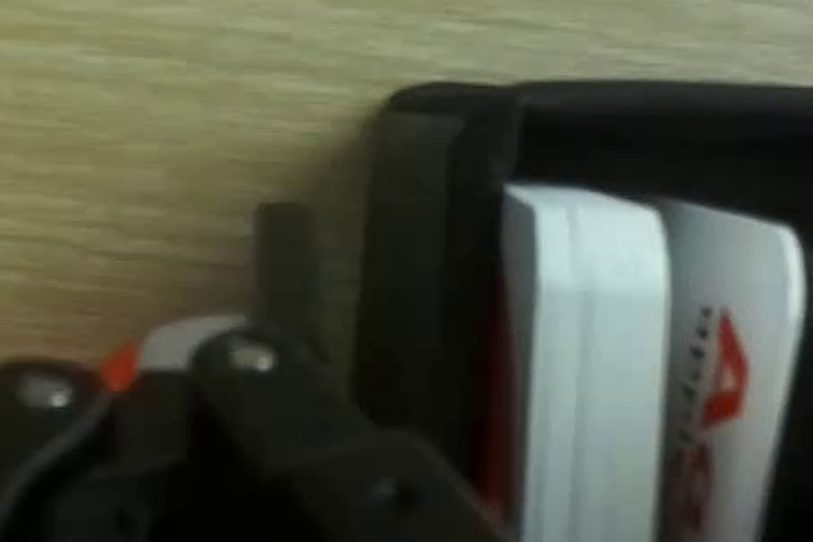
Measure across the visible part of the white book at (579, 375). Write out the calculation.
Physical size ≈ 1.8 cm
Edge pixels: (510, 375), (666, 375)
Size in the image = 666 − 510 = 156 px
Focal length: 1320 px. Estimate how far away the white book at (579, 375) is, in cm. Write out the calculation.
Depth = focal length × physical size / size in the image = 1320 × 1.8 / 156 = 15.2 cm
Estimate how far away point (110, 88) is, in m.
0.219
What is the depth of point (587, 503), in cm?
15.5
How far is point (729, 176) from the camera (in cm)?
23.0
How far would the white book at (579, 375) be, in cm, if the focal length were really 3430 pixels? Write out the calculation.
Depth = focal length × physical size / size in the image = 3430 × 1.8 / 156 = 39.6 cm
